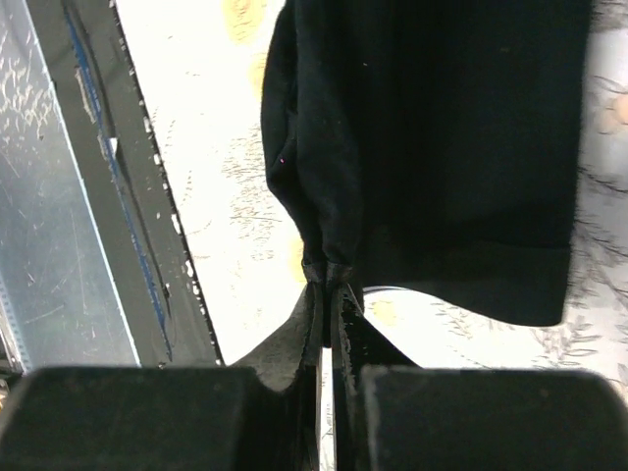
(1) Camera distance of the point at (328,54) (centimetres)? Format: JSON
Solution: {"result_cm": 13.5}
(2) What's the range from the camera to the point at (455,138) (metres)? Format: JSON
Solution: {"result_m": 0.166}
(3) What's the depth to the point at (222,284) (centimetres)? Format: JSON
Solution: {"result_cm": 29.8}
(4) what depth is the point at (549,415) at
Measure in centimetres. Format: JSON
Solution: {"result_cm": 3.0}
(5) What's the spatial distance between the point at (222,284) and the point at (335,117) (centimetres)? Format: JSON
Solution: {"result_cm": 18.8}
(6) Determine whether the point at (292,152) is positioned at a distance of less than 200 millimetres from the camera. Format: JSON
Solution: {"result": true}
